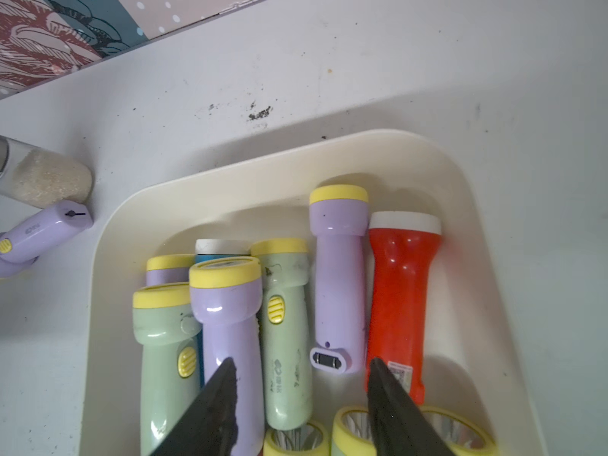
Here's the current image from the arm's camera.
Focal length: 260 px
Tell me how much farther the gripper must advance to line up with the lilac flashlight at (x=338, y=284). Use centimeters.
8.1 cm.
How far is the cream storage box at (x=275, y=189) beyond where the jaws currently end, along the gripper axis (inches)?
5.3 in.
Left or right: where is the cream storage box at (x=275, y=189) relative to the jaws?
Left.
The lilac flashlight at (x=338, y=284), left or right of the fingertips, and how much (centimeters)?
Right 2.4 cm.
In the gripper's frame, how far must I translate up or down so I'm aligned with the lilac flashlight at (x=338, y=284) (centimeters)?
Down 2.7 cm.
